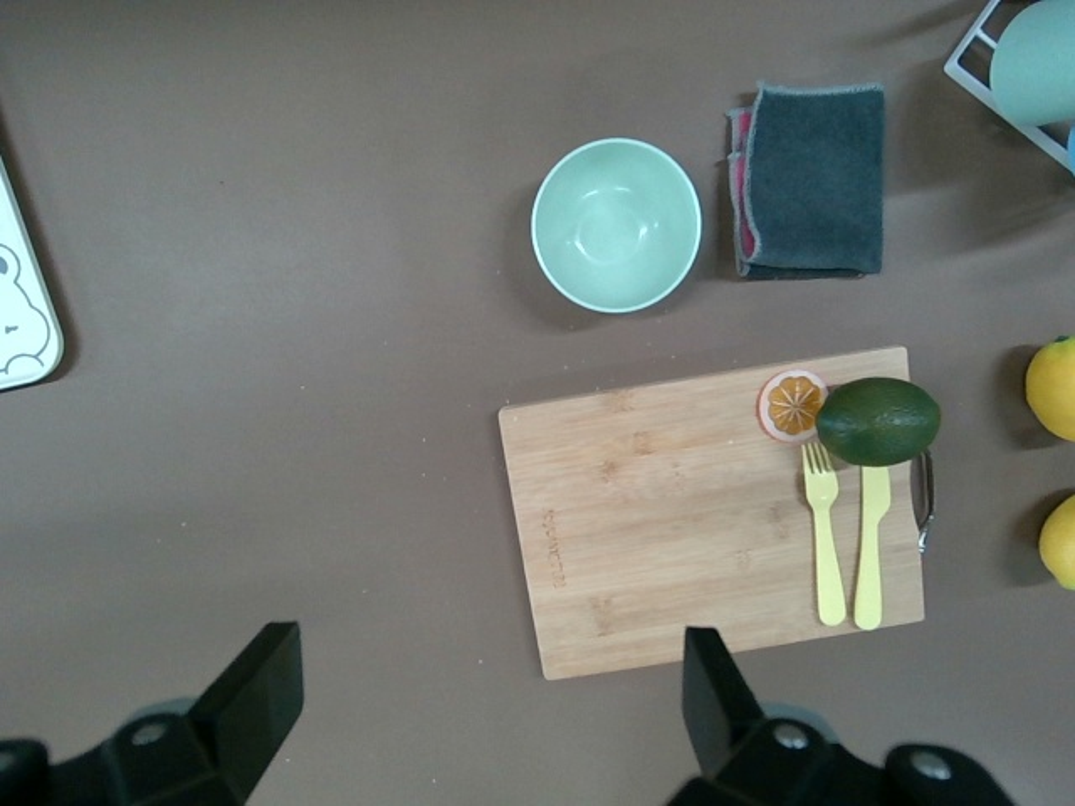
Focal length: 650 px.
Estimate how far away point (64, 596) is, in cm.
55.1
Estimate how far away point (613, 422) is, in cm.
51.6
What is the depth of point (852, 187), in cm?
48.7
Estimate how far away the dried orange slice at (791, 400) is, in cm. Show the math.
Actual size ≈ 5.8 cm
Edge pixels: (779, 440), (801, 369)
Size in pixels = √((801 - 779)² + (440 - 369)²) = 74 px
Depth = focal length × actual size / size in pixels = 650 × 5.8 / 74 = 50.9 cm
